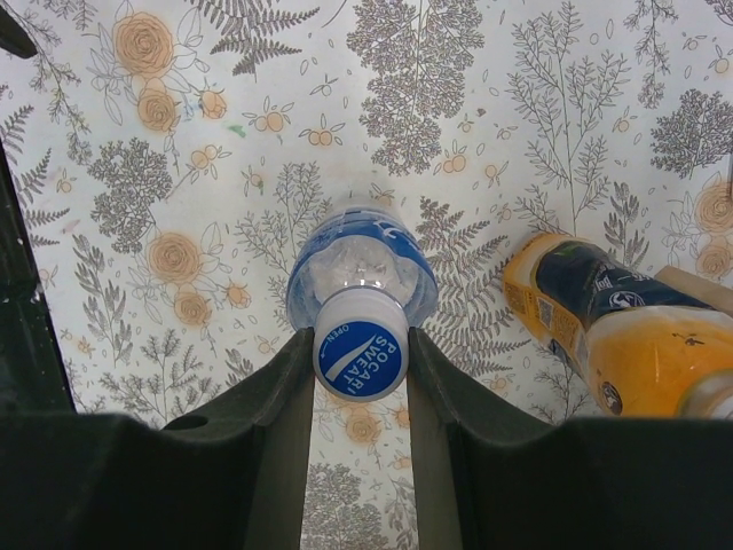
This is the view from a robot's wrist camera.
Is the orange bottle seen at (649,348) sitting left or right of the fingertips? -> right
